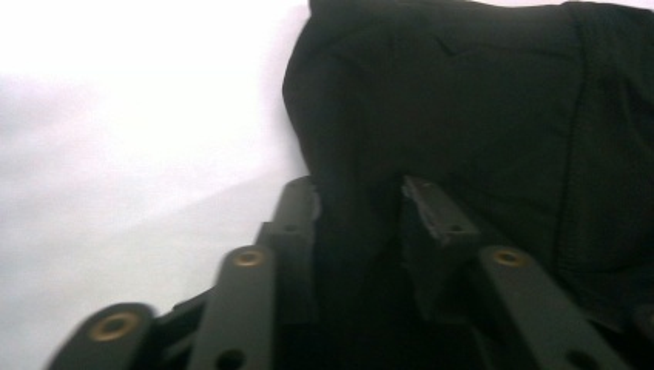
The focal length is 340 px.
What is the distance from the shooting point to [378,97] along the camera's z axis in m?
0.11

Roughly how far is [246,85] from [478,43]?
0.10 metres

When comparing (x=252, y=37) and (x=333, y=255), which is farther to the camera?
(x=252, y=37)

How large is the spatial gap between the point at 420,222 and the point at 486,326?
0.03m

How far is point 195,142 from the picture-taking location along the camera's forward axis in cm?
11.4

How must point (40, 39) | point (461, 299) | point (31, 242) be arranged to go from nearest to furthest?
point (461, 299), point (31, 242), point (40, 39)

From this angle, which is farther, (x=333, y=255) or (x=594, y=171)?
(x=594, y=171)

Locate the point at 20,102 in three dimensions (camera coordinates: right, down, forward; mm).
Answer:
(-102, -28, 111)

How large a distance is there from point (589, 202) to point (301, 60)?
10.7cm

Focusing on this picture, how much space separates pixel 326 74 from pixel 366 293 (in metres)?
0.07

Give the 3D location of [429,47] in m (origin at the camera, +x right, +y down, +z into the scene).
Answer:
(0.040, -0.054, 0.129)

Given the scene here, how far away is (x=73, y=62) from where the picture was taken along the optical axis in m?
0.12

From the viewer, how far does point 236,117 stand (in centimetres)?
11.9

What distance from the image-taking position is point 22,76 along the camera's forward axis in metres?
0.11

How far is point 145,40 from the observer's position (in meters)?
0.13

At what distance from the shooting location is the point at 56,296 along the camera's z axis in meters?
0.09

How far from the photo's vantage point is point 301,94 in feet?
0.34

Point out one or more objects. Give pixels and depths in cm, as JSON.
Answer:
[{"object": "cloth", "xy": [463, 93], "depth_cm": 12.3}]
